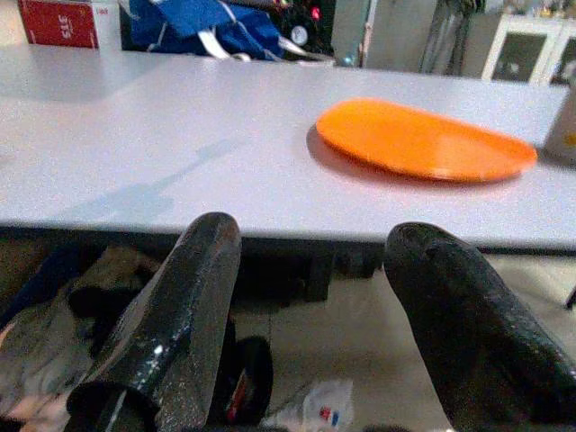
Operator: How far does point x=72, y=340 lie from the point of view of this shot?
Robot: 633 mm.
Operator: Estimate the camera's range to point x=278, y=140.
Robot: 354 mm.
Operator: I'd like the distance from the camera to point x=572, y=251.
Robot: 237 mm.
